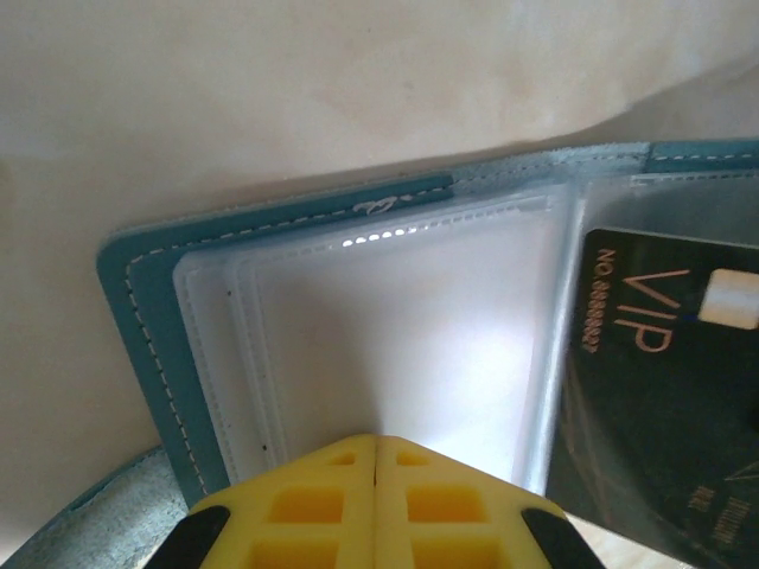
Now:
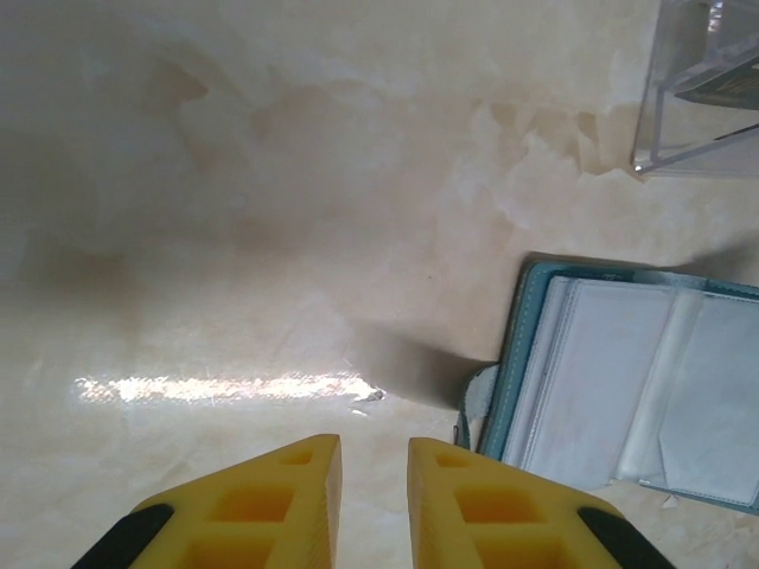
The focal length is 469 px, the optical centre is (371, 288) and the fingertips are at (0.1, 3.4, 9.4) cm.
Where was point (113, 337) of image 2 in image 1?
out of view
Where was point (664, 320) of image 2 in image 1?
[556, 252]
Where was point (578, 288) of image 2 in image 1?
[248, 274]
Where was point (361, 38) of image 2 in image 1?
out of view
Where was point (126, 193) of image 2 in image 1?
out of view
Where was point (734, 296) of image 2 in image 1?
[706, 172]
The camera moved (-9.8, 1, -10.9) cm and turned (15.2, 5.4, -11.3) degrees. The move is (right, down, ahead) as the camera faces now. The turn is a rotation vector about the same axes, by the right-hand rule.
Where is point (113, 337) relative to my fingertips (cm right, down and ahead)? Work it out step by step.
In image 1: out of view, so can't triangulate
Depth ≈ 12.1 cm
Right of the camera = (x − centre x) × depth / focal length = (113 − 371) × 12.1 / 469 = -6.7 cm
Down from the camera = (y − centre y) × depth / focal length = (337 − 288) × 12.1 / 469 = 1.3 cm
Offset = (right, down, depth) − fingertips = (-6.7, 1.3, 12.1) − (0.1, 3.4, 9.4) = (-6.8, -2.1, 2.7) cm
Between the fingers? no
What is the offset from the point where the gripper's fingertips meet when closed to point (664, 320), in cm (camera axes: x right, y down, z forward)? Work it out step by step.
In image 1: (556, 252)
Lens distortion: small
With the camera's turn undone = (556, 252) rotated by (-15.2, -5.4, 11.3) degrees = (502, 409)
Shift in x = 502 − 664 = -162 px
Pixels from centre = 502 − 371 = 131 px
Depth = (focal length × move right − pixels from centre × move ahead) / shift = (469 × (-9.8) − 131 × (-10.9)) / (-162) = (-4596.2 − (-1427.9)) / (-162) = -3168.3 / (-162) = 19.6 cm
Right of the camera ≈ 12.4 cm
Down from the camera ≈ 1.4 cm
Offset = (right, down, depth) − fingertips = (12.4, 1.4, 19.6) − (0.1, 3.4, 9.4) = (12.3, -2.0, 10.2) cm
Between the fingers? no
